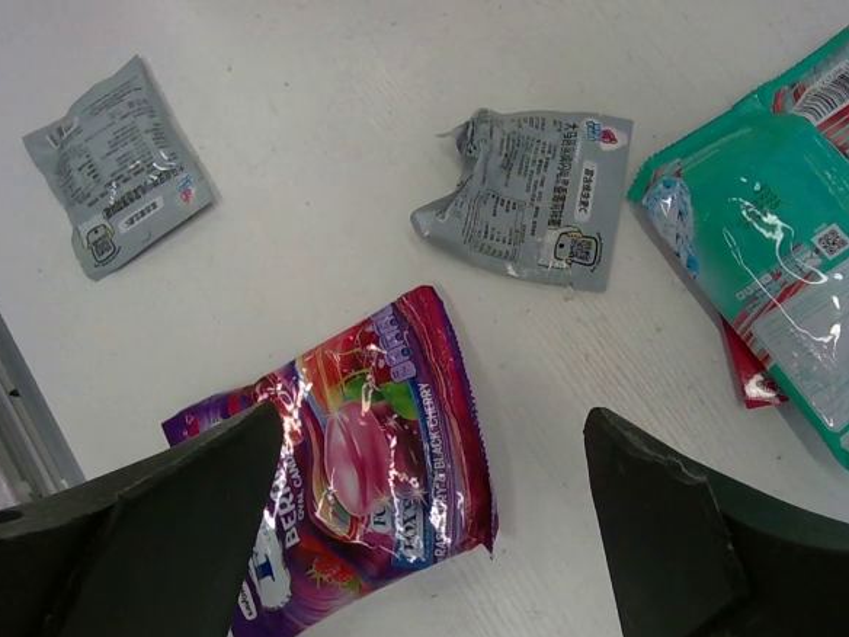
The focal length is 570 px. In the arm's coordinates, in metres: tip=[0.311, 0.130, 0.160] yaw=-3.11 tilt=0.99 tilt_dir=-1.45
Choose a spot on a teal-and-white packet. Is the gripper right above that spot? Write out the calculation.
Teal-and-white packet: at (806, 291)
Where the gripper would land: (477, 418)
Gap right in the picture ≈ 0.144 m
Gap up in the picture ≈ 0.055 m
Picture right, in the arm's axes = (cos(yaw), sin(yaw)) = (cos(-3.11), sin(-3.11)) = (-1.000, -0.032)
Picture up, in the arm's axes = (-sin(yaw), cos(yaw)) = (0.032, -1.000)
Move = gap right × picture right + gap up × picture up = 0.144 × (-1.000, -0.032) + 0.055 × (0.032, -1.000) = (-0.142, -0.060) m
Goal = tip + move = (0.311, 0.130) + (-0.142, -0.060) = (0.169, 0.070) m
Distance to move = √((-0.142)² + (-0.060)²) = 0.154 m
Lined up (within 0.02 m)? 0.154 ≥ 0.02, so no
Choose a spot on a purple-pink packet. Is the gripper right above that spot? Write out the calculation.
Purple-pink packet: at (353, 473)
Where the gripper would land: (477, 418)
Gap right in the picture ≈ -0.057 m
Gap up in the picture ≈ -0.025 m
Picture right, in the arm's axes = (cos(yaw), sin(yaw)) = (cos(-3.11), sin(-3.11)) = (-1.000, -0.032)
Picture up, in the arm's axes = (-sin(yaw), cos(yaw)) = (0.032, -1.000)
Move = gap right × picture right + gap up × picture up = -0.057 × (-1.000, -0.032) + (-0.025) × (0.032, -1.000) = (0.056, 0.027) m
Goal = tip + move = (0.311, 0.130) + (0.056, 0.027) = (0.367, 0.157) m
Distance to move = √(0.056² + 0.027²) = 0.062 m
Lined up (within 0.02 m)? 0.062 ≥ 0.02, so no
